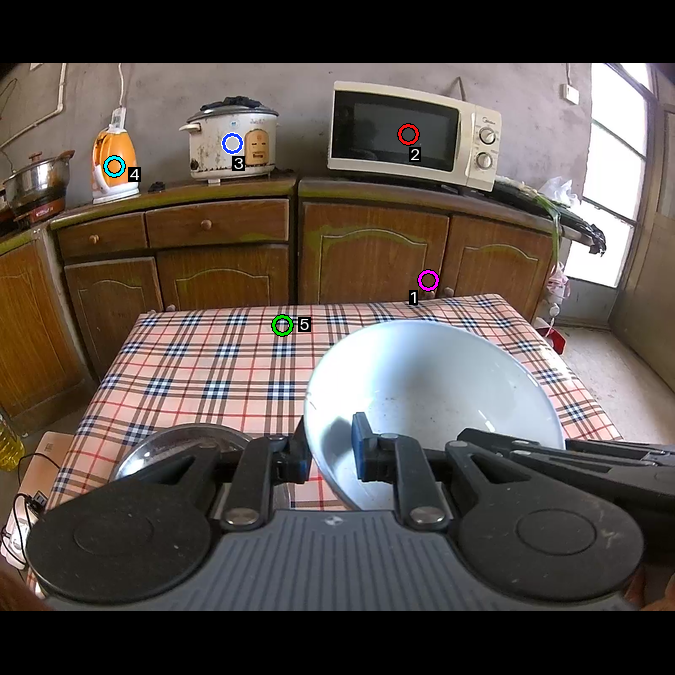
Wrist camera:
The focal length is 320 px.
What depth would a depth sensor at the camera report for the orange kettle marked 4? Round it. Around 63 centimetres.
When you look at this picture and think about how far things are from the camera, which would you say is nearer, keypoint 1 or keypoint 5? Keypoint 5.
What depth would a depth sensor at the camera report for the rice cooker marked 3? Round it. Around 69 centimetres.
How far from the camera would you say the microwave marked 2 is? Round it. Around 65 centimetres.
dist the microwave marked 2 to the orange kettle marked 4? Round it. Around 84 centimetres.
